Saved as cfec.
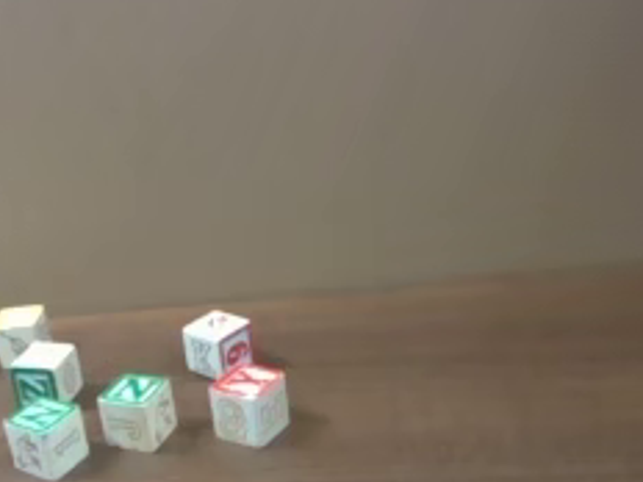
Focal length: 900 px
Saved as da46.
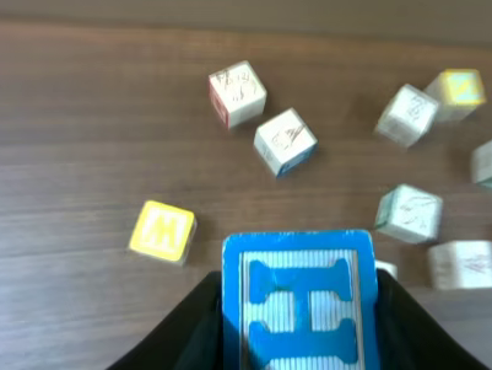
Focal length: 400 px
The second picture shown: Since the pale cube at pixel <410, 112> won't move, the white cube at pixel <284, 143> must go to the right in the image to meet it.
